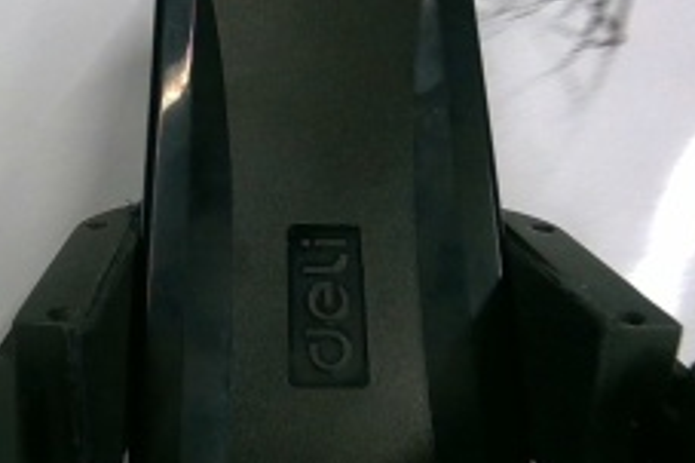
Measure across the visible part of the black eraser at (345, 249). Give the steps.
Actual size ≈ 4.2 cm
Edges: (145, 249), (497, 249)
Size in pixels = 497 − 145 = 352 px
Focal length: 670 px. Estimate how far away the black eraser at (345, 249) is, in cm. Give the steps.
Distance from the camera = focal length × actual size / size in pixels = 670 × 4.2 / 352 = 8.0 cm
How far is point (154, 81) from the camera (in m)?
0.088
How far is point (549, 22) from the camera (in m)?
0.134
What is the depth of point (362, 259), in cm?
7.9
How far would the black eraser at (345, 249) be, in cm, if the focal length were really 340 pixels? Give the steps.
Distance from the camera = focal length × actual size / size in pixels = 340 × 4.2 / 352 = 4.1 cm
